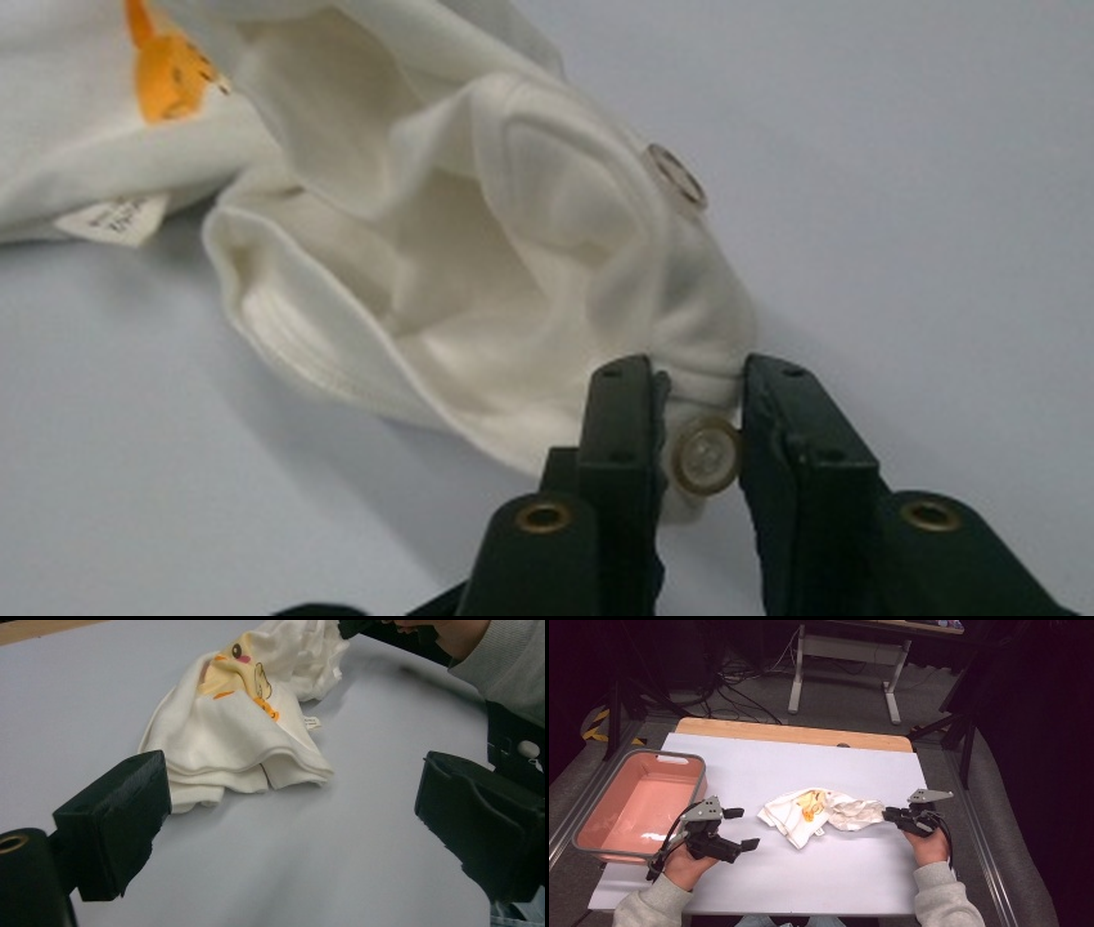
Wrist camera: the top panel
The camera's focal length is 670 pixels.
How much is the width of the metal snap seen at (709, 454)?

1.0 cm

